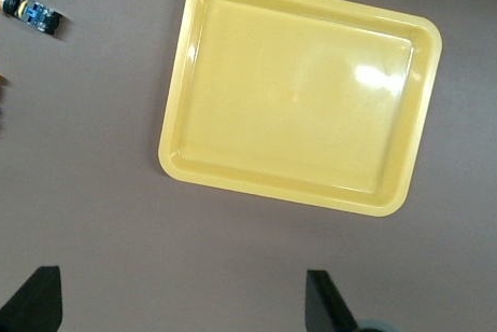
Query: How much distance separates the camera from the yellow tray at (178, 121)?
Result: Its depth is about 53.9 cm.
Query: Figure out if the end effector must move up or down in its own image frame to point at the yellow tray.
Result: Up, in the camera frame.
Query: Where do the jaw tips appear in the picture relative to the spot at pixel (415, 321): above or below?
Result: The jaw tips appear above the spot at pixel (415, 321) in the picture.
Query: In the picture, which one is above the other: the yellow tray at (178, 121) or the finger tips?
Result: The yellow tray at (178, 121) appears above the finger tips in the picture.
